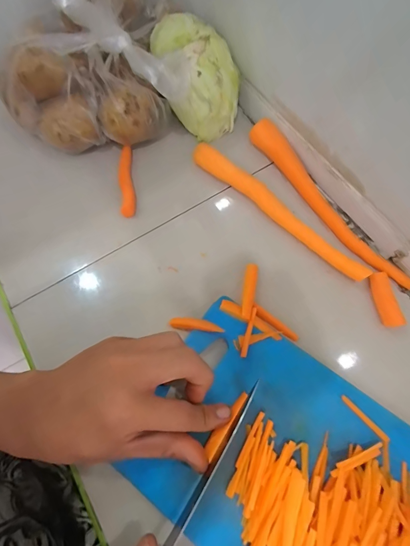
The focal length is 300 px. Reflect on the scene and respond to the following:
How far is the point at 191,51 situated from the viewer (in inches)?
10.70

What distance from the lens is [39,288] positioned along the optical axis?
0.271 meters

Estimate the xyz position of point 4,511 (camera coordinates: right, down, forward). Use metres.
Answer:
(-0.155, 0.186, 0.235)

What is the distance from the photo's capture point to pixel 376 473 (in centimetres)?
19.9

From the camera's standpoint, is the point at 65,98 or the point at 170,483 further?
the point at 65,98

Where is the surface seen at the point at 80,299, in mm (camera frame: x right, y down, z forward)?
(-111, 24, 271)

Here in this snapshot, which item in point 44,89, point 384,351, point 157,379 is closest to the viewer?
point 157,379

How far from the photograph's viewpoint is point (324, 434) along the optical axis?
0.218m

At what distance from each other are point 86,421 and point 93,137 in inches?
10.30

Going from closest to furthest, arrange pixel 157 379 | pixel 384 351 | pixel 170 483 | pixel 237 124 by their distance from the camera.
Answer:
pixel 157 379, pixel 170 483, pixel 384 351, pixel 237 124

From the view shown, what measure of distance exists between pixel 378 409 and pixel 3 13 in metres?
0.545

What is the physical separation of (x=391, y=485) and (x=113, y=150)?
1.223ft

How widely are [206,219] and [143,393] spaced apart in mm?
172

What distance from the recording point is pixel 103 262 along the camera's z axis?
281 millimetres

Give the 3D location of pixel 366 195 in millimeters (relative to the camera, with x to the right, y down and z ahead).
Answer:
(138, -66, 259)

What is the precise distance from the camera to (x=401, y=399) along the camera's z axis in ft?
0.773

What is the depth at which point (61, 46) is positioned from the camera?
0.883 ft

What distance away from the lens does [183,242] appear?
0.285 meters

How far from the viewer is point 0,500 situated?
0.778 feet

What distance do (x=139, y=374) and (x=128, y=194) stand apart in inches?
7.18

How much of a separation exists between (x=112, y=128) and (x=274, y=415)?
0.955 ft

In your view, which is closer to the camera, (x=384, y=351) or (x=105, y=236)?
(x=384, y=351)

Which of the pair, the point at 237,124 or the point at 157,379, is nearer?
the point at 157,379
